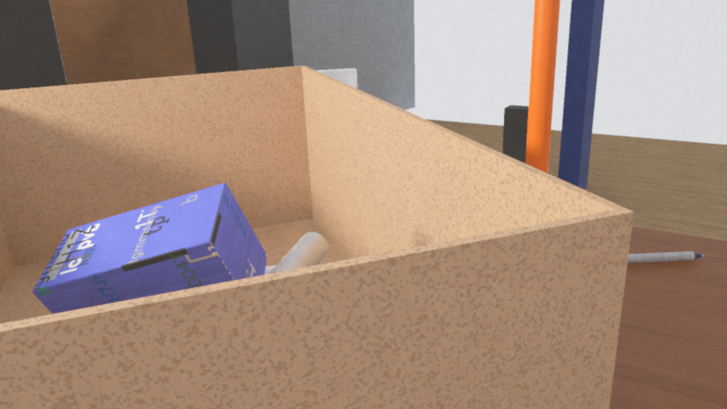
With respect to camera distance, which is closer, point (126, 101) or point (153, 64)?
point (126, 101)

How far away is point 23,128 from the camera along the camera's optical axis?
0.705m

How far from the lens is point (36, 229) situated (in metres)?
0.745

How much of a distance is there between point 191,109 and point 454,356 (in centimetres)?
59.8

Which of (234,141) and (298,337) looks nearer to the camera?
(298,337)

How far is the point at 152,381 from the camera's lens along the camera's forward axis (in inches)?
8.32

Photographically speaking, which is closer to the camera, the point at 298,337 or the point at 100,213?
the point at 298,337

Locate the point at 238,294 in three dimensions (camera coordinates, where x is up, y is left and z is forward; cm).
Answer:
(-3.2, 4.5, 21.2)

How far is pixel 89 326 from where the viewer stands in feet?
0.648

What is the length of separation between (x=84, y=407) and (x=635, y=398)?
0.422 m

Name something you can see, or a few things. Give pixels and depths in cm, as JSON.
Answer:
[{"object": "box", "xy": [152, 252], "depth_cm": 38.6}]

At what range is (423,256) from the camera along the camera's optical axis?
9.16 inches

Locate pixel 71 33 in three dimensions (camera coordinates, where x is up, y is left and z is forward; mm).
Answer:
(545, 930, 1901)

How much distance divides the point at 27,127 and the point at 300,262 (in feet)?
1.414

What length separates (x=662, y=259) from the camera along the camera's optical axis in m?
0.692

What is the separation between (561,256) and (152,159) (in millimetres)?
625

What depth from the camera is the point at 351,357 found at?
236 mm

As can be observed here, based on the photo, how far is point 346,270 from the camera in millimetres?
223
